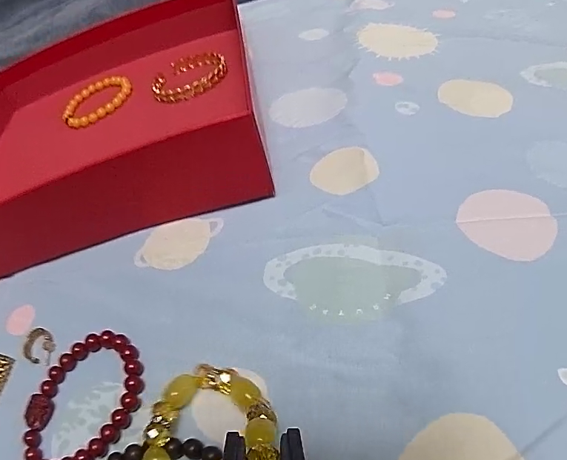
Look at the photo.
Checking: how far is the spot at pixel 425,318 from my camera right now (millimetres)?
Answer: 167
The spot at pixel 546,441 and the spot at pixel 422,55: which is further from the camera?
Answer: spot at pixel 422,55
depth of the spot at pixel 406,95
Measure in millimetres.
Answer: 269
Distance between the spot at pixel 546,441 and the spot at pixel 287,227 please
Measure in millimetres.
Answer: 141
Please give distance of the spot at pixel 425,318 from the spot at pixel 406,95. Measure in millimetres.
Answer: 157
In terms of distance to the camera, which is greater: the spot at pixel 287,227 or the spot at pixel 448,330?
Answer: spot at pixel 287,227
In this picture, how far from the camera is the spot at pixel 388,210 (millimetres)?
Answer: 207
